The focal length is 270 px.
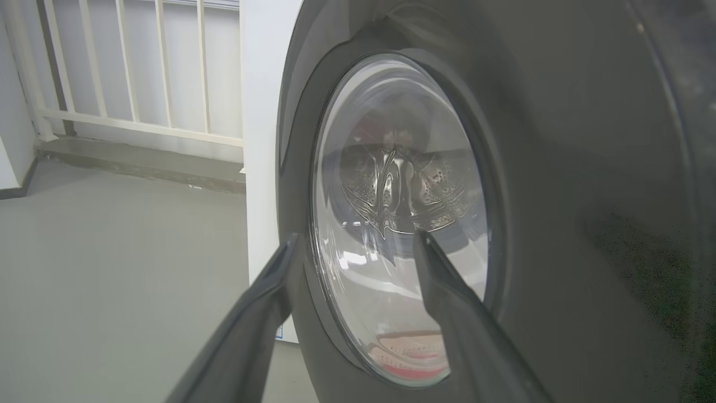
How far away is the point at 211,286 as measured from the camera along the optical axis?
73.3cm

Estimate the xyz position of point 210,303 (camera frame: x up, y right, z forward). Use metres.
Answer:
(-0.228, -0.381, 0.690)

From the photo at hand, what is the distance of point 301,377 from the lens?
576mm

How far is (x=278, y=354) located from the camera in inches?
24.13

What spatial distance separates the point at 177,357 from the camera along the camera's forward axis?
0.554 m

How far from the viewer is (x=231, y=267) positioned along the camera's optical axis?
812 mm

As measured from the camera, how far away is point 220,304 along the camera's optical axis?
693 millimetres

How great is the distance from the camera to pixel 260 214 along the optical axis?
1.581 ft

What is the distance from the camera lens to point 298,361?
1.994 feet

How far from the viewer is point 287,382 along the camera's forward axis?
565mm
